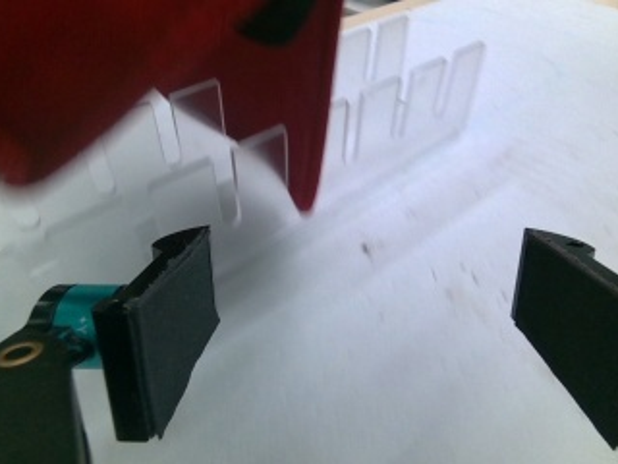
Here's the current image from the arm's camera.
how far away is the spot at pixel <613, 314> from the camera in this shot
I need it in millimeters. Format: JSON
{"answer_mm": 70}

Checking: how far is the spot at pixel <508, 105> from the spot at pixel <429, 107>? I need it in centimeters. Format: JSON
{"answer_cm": 11.7}

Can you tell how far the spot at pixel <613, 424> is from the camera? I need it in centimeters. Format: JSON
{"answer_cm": 7.0}

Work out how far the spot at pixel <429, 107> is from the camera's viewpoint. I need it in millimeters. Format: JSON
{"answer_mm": 258}

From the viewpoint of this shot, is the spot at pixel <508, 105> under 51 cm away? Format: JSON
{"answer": true}

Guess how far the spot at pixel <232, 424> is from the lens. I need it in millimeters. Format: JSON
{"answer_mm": 167}

